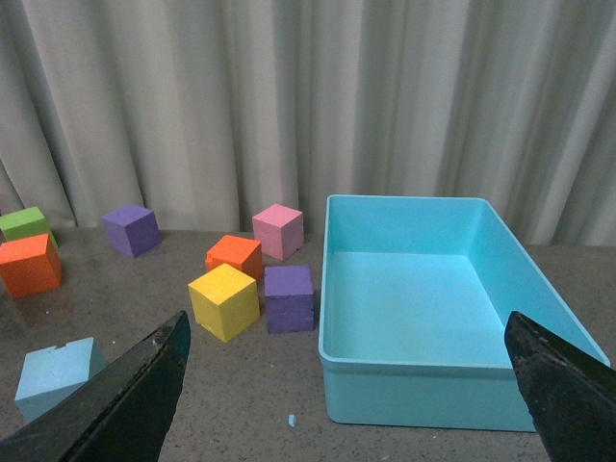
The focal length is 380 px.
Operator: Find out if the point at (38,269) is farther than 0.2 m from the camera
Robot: yes
